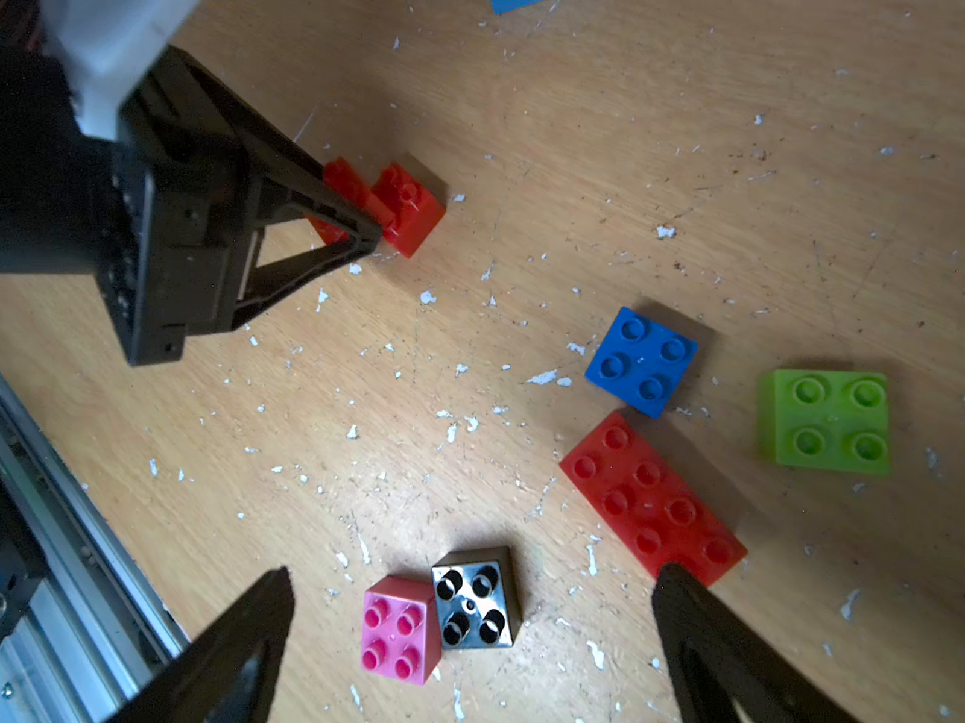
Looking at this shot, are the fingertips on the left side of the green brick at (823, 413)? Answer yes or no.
yes

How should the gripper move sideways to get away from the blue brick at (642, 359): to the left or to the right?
left

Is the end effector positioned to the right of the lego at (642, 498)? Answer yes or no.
no

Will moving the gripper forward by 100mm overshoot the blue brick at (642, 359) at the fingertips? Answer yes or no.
yes

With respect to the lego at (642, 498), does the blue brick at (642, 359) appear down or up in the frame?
up

